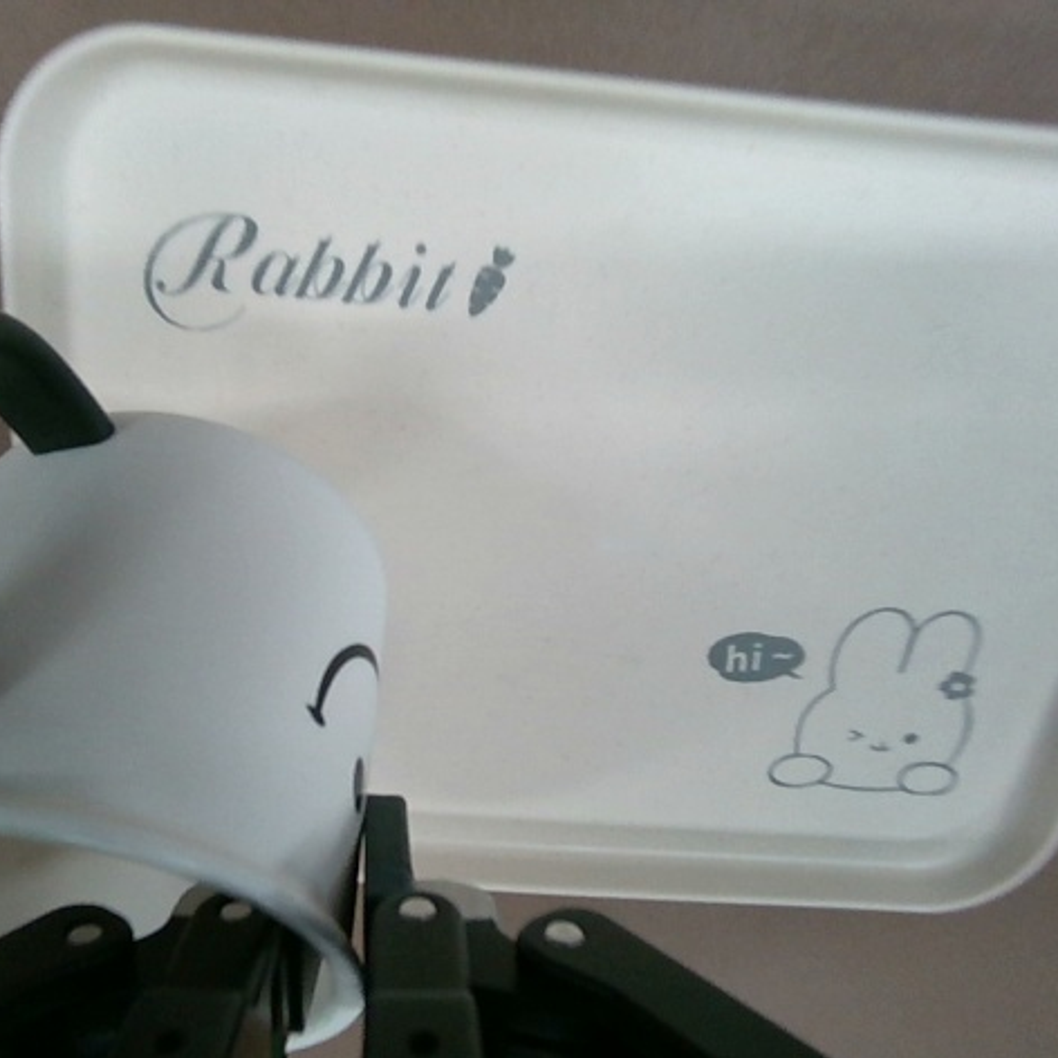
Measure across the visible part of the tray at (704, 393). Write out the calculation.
True size ~ 22.4 cm
Edge pixels: (504, 886), (595, 79)
Size in pixels = sqrt((595 - 504)**2 + (886 - 79)**2) = 812 px
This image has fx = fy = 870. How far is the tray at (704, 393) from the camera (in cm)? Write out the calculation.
Distance = focal length * true size / size in pixels = 870 * 22.4 / 812 = 24.0 cm
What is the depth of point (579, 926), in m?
0.11
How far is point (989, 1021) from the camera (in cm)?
30.7
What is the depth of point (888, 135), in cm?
19.7
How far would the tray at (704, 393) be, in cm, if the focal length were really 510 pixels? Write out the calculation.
Distance = focal length * true size / size in pixels = 510 * 22.4 / 812 = 14.1 cm
